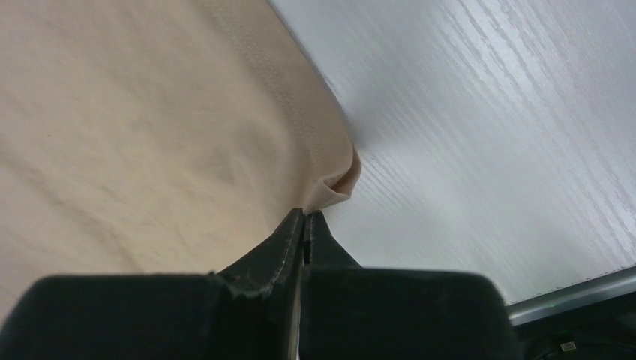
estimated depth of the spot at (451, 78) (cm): 13.9
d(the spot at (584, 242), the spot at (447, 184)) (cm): 7.6
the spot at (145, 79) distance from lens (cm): 17.7
